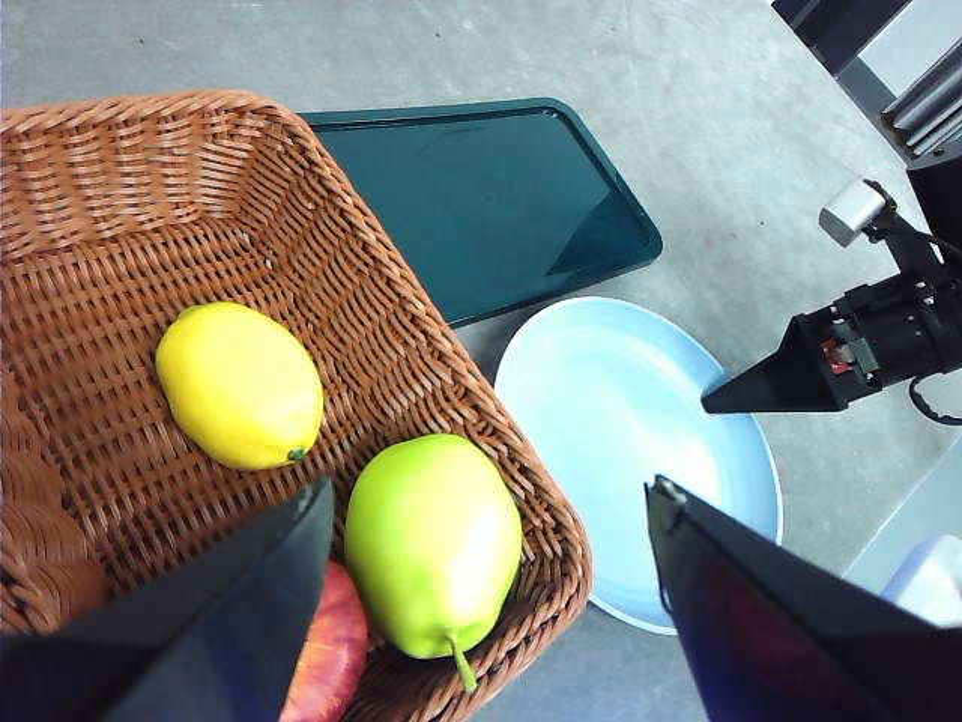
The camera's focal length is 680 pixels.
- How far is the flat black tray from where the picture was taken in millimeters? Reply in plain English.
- 471 millimeters, roughly.
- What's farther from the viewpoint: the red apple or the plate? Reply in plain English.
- Probably the plate.
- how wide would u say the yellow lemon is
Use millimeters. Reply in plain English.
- Best guess: 76 millimeters.
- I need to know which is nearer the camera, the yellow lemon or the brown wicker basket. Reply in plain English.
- The yellow lemon is the nearer one.
